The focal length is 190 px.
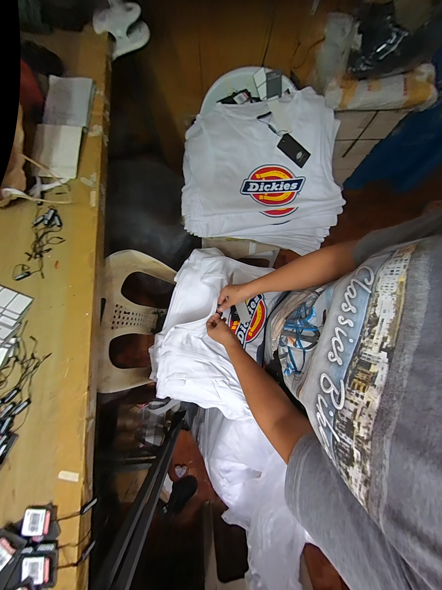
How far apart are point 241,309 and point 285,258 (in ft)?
2.71

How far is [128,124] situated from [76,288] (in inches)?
39.29

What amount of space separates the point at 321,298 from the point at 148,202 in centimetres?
89.3

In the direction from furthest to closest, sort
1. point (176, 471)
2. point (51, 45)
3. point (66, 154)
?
point (176, 471)
point (51, 45)
point (66, 154)

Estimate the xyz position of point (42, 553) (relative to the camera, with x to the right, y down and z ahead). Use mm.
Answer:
(-285, 413, 304)

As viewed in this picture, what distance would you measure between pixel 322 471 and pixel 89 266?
19.53 inches

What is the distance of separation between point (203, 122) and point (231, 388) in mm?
825

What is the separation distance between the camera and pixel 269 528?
22.43 inches

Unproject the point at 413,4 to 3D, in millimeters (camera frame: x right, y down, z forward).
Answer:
(529, -799, 523)

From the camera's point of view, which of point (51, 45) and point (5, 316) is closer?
point (5, 316)

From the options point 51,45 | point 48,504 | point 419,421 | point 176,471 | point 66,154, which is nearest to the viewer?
point 419,421

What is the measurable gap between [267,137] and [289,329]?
0.62m

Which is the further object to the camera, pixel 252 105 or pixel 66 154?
pixel 252 105

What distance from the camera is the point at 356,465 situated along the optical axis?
0.511 ft

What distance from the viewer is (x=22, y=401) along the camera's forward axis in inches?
13.63

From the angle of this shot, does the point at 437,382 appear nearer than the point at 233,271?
Yes

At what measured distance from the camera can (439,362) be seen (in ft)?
0.47

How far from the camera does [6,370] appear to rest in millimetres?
359

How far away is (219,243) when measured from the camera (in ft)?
2.56

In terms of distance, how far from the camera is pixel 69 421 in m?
0.34

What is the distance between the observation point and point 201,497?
1.06 m

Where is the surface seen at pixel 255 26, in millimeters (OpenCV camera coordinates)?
(112, -882, 627)

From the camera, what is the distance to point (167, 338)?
55.7 cm
